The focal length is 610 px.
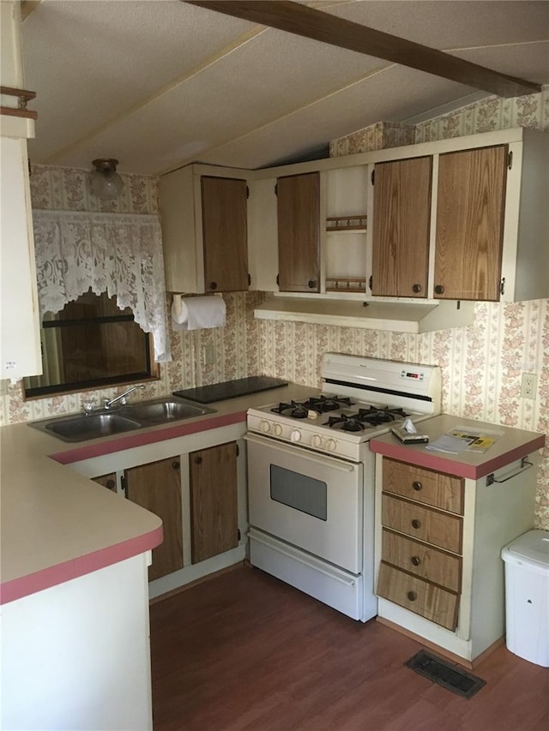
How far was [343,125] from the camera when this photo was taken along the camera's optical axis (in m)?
3.02

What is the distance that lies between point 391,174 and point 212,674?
2354 mm

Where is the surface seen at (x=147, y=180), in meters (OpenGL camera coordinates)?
(-0.71, 1.03, -3.43)

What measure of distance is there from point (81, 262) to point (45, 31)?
146cm

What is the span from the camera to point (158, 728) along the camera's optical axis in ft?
7.46

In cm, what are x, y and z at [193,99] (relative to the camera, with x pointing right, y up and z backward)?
(-32, 107, -246)

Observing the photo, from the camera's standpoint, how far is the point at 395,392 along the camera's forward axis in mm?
3270

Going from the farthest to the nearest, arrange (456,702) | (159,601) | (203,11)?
(159,601), (456,702), (203,11)

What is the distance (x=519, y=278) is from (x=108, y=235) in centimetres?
204

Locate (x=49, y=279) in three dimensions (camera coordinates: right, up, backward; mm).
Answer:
(-1113, 424, -3033)

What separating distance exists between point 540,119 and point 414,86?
56cm

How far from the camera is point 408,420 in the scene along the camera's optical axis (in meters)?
2.85

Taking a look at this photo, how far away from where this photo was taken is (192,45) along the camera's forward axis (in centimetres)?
200

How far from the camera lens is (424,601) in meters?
2.70

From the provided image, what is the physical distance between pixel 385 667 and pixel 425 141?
2477 millimetres

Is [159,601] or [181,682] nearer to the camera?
[181,682]

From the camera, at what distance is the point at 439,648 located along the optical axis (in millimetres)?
2699

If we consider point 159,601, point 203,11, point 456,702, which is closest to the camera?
point 203,11

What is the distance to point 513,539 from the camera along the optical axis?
8.97 feet

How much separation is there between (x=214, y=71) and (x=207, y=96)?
23 cm

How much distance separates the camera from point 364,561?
287cm

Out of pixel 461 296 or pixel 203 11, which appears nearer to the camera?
pixel 203 11
